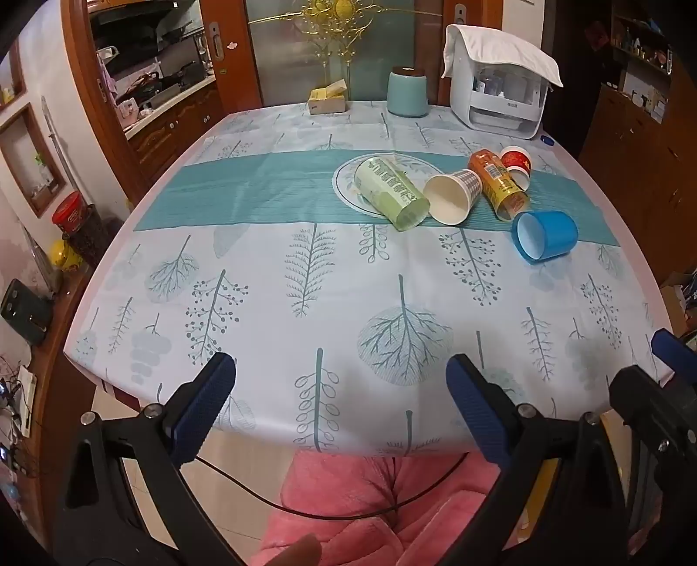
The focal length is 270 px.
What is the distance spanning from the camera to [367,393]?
25.0 centimetres

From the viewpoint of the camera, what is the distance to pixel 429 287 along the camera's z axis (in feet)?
1.06

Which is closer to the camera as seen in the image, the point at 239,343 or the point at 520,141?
the point at 239,343

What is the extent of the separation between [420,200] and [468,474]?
365 millimetres

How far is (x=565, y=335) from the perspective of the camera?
0.859ft

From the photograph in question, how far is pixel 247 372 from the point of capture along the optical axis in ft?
0.87

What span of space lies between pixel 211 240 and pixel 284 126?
18.82 inches

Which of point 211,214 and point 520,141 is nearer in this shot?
point 211,214

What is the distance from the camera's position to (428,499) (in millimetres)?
223

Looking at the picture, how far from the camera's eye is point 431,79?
0.77m

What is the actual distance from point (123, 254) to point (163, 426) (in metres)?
0.52

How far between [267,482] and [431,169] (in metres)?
1.06

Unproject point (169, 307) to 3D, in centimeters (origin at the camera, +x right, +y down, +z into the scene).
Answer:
(-24.5, 4.3, 32.3)

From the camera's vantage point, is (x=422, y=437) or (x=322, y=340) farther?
(x=322, y=340)

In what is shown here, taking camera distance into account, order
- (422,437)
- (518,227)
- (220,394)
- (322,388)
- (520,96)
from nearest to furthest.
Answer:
(220,394) → (422,437) → (322,388) → (518,227) → (520,96)

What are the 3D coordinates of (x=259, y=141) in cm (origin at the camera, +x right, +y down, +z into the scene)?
(-22.2, -36.3, 63.3)

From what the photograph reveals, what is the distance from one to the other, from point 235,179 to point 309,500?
58.4 cm

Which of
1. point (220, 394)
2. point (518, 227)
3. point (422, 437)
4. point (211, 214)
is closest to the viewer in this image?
point (220, 394)

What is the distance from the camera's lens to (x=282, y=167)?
526mm

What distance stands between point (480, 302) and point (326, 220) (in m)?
0.25

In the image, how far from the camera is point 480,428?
7.9 cm

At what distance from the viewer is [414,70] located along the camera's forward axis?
616mm

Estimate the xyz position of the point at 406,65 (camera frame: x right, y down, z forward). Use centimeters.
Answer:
(23.7, -78.1, 74.5)
